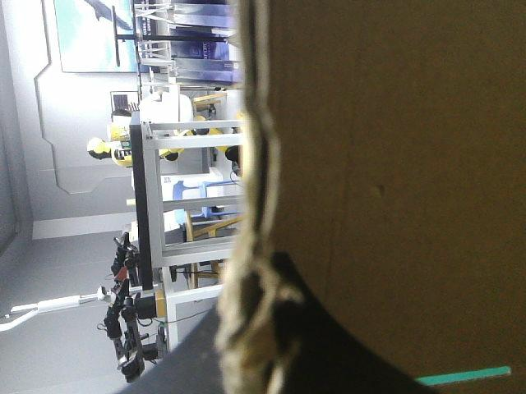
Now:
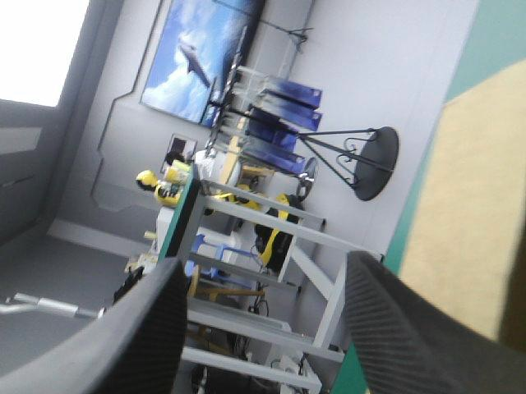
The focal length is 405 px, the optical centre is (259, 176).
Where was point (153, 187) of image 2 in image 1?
[108, 153]
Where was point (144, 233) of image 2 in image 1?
[126, 202]
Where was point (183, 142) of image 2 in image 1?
[124, 96]
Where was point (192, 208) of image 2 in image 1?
[143, 158]
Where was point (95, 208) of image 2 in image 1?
[68, 196]
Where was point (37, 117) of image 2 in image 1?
out of view
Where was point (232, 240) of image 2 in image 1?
[212, 175]
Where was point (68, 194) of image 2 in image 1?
[34, 192]
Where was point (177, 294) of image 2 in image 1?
on the gripper
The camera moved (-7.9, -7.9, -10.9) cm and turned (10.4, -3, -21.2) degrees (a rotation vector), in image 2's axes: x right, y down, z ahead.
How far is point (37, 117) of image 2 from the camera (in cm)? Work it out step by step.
In image 1: out of view, so can't triangulate
Depth by eye ~ 391.5 cm
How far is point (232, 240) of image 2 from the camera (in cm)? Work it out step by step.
In image 1: (212, 175)
Lens distortion: small
Corrected for the turn = (212, 175) rotated by (-10.4, 3, 21.2) degrees = (223, 234)
Disparity in x = 223 - 232 = -9 px, too small to triangulate
Depth by eye ~ 430.7 cm
